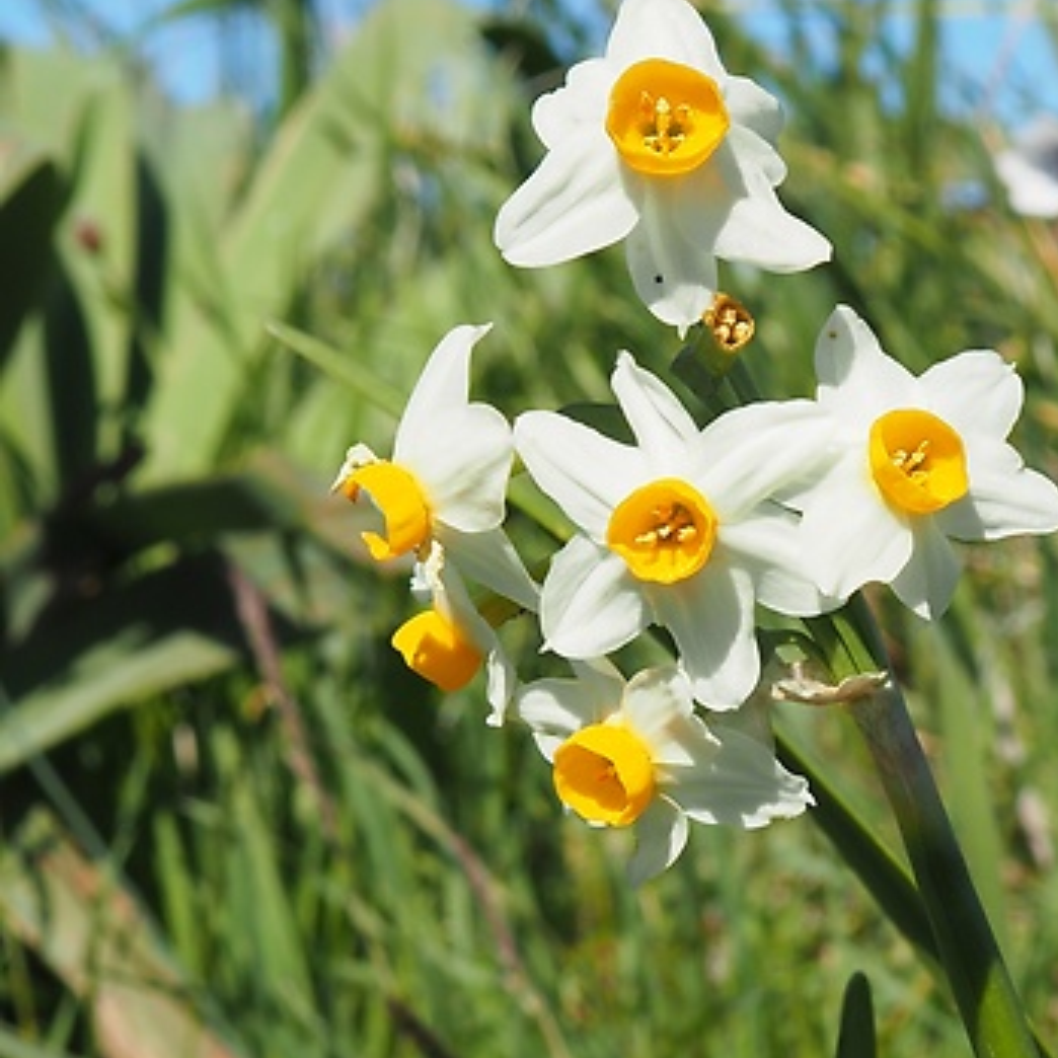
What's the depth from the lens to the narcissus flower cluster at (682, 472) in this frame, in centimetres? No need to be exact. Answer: The camera is 34 centimetres from the narcissus flower cluster at (682, 472).
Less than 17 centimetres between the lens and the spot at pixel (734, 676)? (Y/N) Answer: N
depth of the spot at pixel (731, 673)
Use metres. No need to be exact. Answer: I'd say 0.34 metres.
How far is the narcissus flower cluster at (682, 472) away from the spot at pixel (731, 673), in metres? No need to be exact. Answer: Approximately 0.02 metres.
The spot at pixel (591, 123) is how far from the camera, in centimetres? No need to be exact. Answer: Somewhere near 36 centimetres.
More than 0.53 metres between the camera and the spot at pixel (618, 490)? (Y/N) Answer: N
